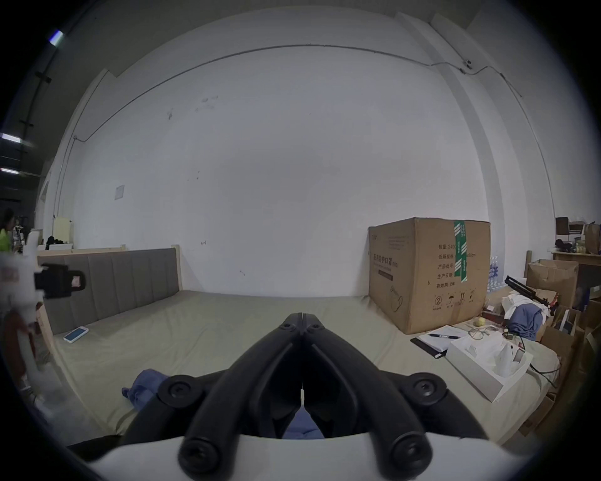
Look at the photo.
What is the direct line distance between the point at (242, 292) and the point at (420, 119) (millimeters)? I'd say 2186 millimeters.
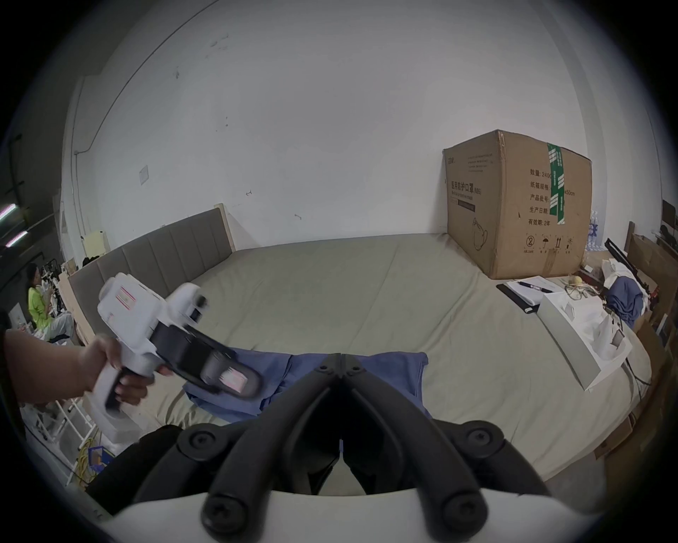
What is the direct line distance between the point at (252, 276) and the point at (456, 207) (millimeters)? I'd say 1066 millimeters.
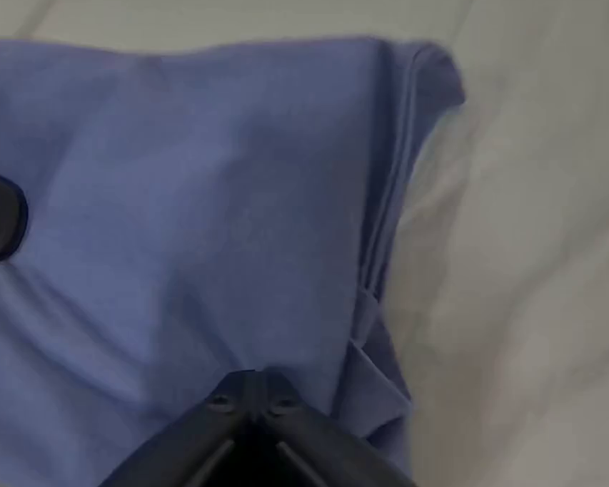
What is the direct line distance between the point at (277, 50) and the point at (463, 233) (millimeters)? I'd say 107 millimeters.
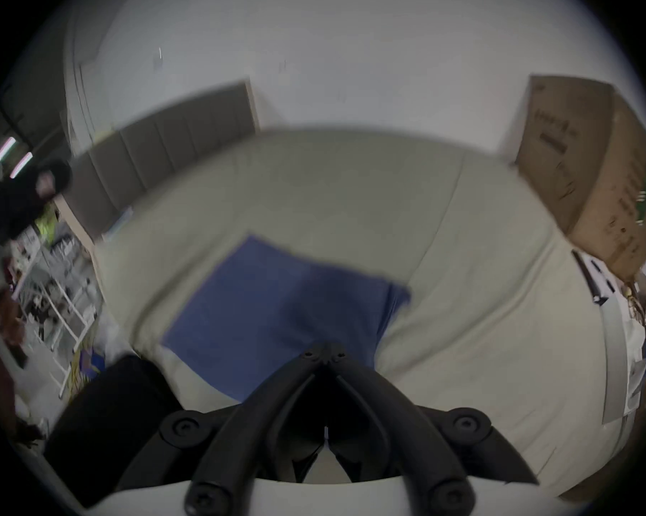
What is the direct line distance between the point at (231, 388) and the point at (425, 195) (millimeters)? I'd say 477 millimeters.
